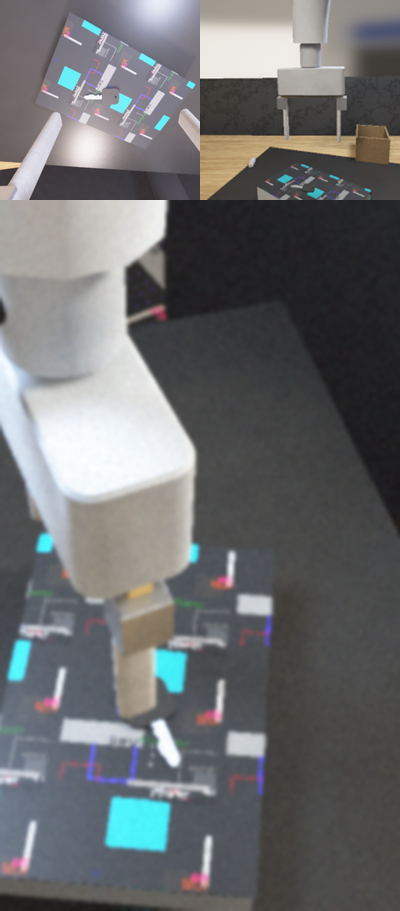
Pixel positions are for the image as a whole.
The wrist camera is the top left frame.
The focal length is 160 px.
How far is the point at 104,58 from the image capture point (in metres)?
0.218

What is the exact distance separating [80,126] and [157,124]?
0.470 feet

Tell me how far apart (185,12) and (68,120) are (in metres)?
0.263

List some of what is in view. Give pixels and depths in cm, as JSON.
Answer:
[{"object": "key", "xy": [106, 96], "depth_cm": 23.8}, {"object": "book", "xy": [110, 66], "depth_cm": 22.3}]

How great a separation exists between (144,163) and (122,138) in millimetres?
119

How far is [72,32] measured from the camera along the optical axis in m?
0.207

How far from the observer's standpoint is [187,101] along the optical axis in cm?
28.0

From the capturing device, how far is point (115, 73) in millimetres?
227

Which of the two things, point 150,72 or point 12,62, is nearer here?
point 150,72

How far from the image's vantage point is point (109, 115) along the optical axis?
0.255m

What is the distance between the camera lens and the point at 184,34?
0.769ft

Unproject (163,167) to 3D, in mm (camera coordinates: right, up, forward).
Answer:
(145, -154, 346)

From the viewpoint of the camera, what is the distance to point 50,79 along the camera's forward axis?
23.3 centimetres

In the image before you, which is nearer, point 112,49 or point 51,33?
point 112,49

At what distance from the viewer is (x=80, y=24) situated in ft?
0.663

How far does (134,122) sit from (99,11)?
0.592ft

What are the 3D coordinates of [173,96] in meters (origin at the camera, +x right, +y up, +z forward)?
(0.117, 0.005, 0.239)
